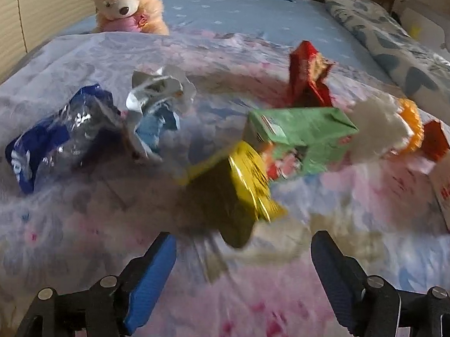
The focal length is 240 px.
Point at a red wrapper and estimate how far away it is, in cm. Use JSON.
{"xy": [310, 67], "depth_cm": 23.5}
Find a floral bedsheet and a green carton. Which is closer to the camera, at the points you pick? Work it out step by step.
Floral bedsheet: pixel (243, 335), depth ≈ 10.8 cm
Green carton: pixel (296, 141), depth ≈ 15.9 cm
Depths: 10.8 < 15.9
Closer to the camera: floral bedsheet
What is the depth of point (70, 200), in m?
0.139
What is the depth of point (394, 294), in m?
0.061
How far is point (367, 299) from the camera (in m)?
0.065
